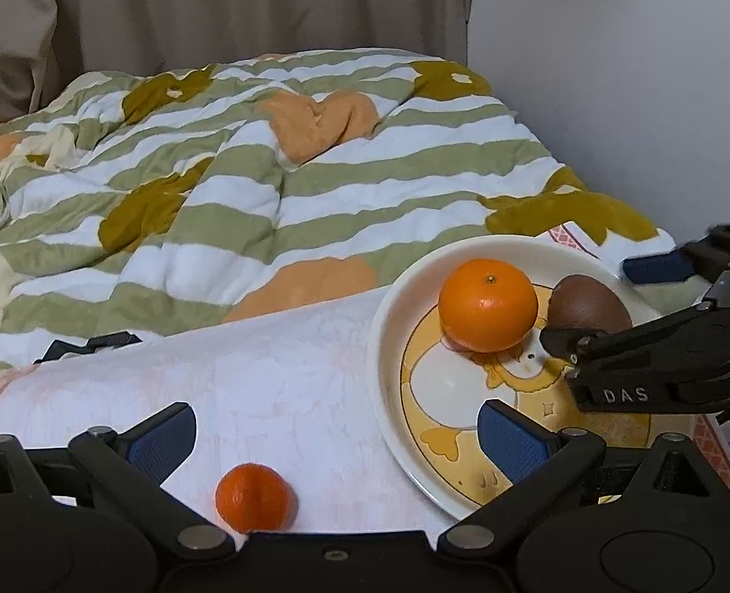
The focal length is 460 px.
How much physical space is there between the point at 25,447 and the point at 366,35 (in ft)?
4.535

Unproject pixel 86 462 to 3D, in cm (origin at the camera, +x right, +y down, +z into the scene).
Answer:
(-5.8, 3.5, 7.8)

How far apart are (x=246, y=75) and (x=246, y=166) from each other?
44.0cm

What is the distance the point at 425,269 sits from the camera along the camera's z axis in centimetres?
27.9

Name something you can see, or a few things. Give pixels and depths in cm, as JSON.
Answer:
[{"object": "white cloth", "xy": [277, 397], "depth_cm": 25.8}, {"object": "plate", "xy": [399, 305], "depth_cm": 26.5}, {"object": "small mandarin", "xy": [254, 497], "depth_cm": 19.2}, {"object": "kiwi", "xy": [588, 305], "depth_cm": 24.7}, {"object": "big mandarin", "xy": [487, 305], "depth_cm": 24.9}]

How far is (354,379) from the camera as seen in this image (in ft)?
0.877

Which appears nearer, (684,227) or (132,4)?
(684,227)

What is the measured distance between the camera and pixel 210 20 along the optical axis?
41.72 inches

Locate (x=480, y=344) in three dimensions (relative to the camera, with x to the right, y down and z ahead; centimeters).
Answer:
(6.6, 2.7, 25.4)

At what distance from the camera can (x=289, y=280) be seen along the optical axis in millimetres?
529

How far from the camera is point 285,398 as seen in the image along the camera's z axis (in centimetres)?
25.8

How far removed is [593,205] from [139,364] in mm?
522

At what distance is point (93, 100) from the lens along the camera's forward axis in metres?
0.869

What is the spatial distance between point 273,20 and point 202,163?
26.86 inches

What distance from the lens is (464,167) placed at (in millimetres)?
720

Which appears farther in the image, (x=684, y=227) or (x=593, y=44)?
(x=593, y=44)

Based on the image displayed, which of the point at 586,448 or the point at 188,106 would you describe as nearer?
the point at 586,448

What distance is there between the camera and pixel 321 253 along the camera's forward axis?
0.584 metres
